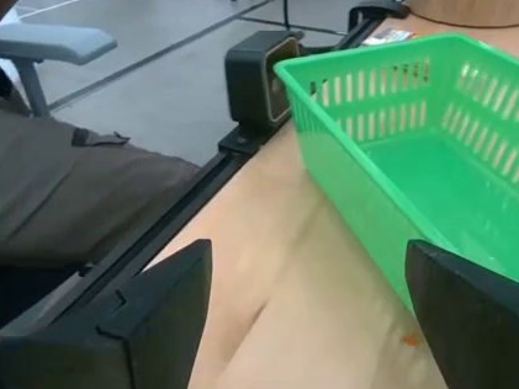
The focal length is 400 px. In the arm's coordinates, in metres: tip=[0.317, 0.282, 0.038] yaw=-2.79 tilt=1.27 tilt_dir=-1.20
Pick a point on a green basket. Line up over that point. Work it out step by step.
Green basket: pixel (466, 171)
Spot straight below the gripper: (313, 354)
Offset right in the picture ≈ 0.091 m
Offset up in the picture ≈ 0.103 m
Picture right, in the arm's axes = (cos(yaw), sin(yaw)) = (cos(-2.79), sin(-2.79)) = (-0.939, -0.344)
Picture up, in the arm's axes = (-sin(yaw), cos(yaw)) = (0.344, -0.939)
Move = offset right × picture right + offset up × picture up = 0.091 × (-0.939, -0.344) + 0.103 × (0.344, -0.939) = (-0.050, -0.128) m
Goal = tip + move = (0.317, 0.282) + (-0.050, -0.128) = (0.267, 0.154) m
Distance to move = √((-0.050)² + (-0.128)²) = 0.137 m
Lined up already (within 0.02 m)? 0.137 ≥ 0.02, so no
